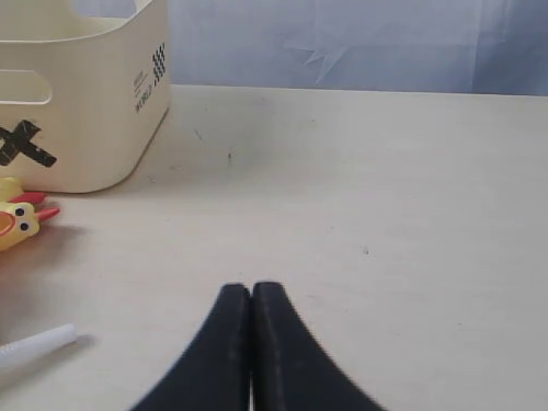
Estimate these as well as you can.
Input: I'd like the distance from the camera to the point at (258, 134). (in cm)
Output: 57.8 cm.
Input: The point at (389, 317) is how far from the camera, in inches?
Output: 14.5 in.
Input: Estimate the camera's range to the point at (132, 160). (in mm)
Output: 500 mm.
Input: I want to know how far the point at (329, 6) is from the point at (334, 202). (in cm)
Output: 37.2 cm.
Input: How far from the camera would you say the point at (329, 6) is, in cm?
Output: 73.0 cm.
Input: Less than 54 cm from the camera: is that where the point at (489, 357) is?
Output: Yes.
